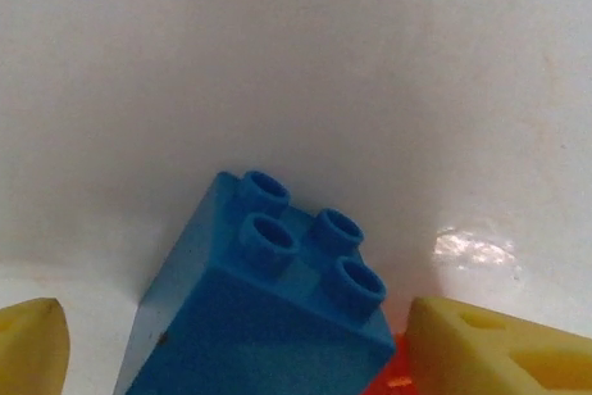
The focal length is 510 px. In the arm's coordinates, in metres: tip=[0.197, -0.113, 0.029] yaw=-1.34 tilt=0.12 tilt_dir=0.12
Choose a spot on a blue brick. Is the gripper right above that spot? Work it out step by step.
Blue brick: pixel (259, 336)
Where the gripper would land: (235, 324)
Gap right in the image ≈ 0.003 m
Gap up in the image ≈ 0.010 m, after correcting for the viewing angle (in raw pixels, the point is below the landing spot)
Image right, in the arm's axes = (cos(yaw), sin(yaw)) = (cos(-1.34), sin(-1.34)) = (0.229, -0.973)
Image up, in the arm's axes = (-sin(yaw), cos(yaw)) = (0.973, 0.229)
Move = gap right × image right + gap up × image up = 0.003 × (0.229, -0.973) + 0.010 × (0.973, 0.229) = (0.010, -0.001) m
Target = tip + move = (0.197, -0.113) + (0.010, -0.001) = (0.207, -0.114) m
Length of the move = √(0.010² + (-0.001)²) = 0.010 m
Lined up (within 0.02 m)? 0.010 < 0.02, so yes
